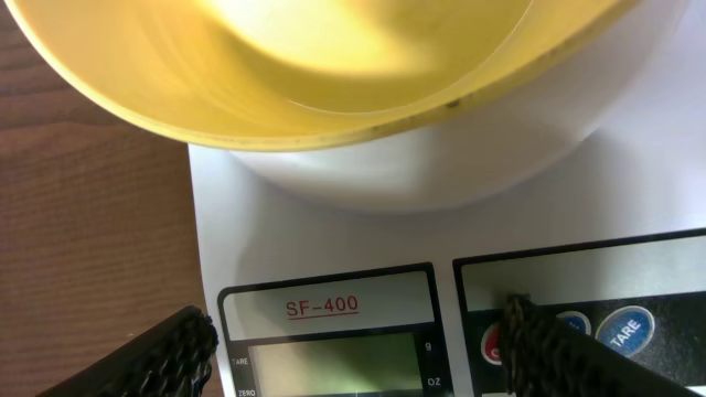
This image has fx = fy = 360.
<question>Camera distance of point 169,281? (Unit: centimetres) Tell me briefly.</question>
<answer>The distance from the camera to point 169,281 is 14.2 centimetres.</answer>
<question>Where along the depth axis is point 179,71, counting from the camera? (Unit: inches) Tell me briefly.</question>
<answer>The distance from the camera to point 179,71 is 3.0 inches.</answer>
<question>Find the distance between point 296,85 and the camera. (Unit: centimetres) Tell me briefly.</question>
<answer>The camera is separated from point 296,85 by 9.4 centimetres.</answer>
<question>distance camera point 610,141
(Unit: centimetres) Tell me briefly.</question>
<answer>Point 610,141 is at a depth of 9.1 centimetres.</answer>
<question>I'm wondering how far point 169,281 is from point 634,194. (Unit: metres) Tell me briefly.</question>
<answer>A straight line from point 634,194 to point 169,281 would be 0.158 metres long.</answer>
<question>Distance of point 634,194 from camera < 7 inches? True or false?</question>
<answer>true</answer>
